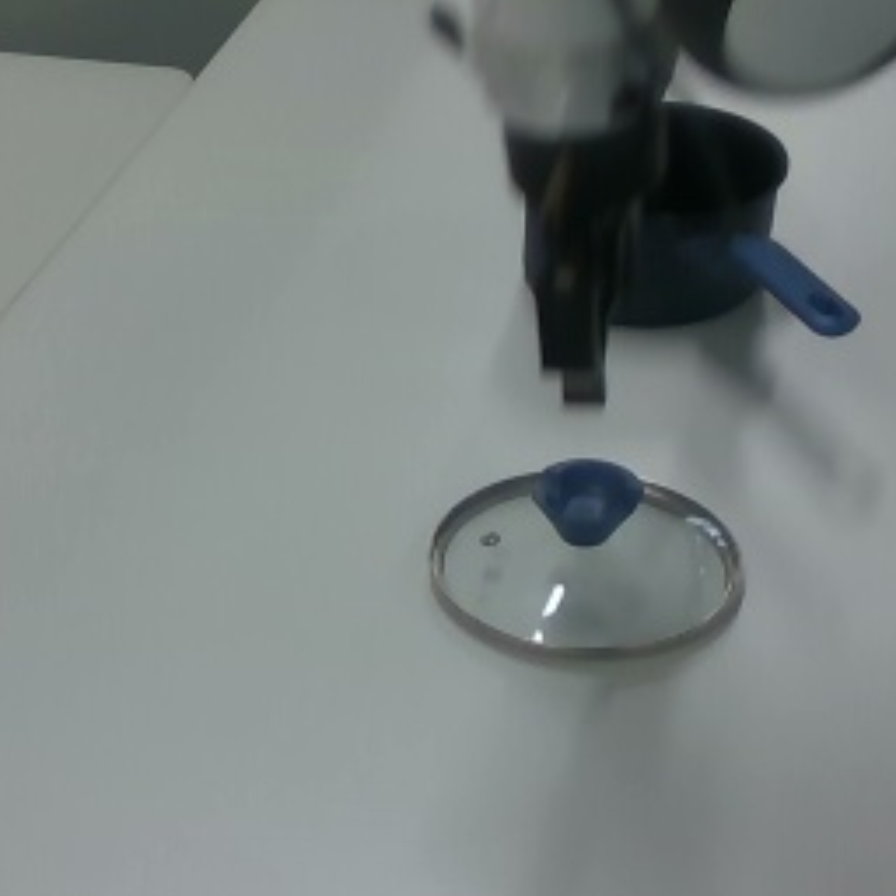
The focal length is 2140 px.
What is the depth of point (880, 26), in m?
0.806
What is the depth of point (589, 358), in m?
1.015
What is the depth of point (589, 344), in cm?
101.0
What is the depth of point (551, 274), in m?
0.995
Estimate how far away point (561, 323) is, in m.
1.007
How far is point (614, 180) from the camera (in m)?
0.983
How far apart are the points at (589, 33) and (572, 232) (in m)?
0.115
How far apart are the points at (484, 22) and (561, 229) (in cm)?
11.4
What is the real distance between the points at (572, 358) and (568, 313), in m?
0.025
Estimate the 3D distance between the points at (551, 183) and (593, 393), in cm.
12.1
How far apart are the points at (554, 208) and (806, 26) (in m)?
0.208
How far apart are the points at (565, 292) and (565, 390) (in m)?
0.077
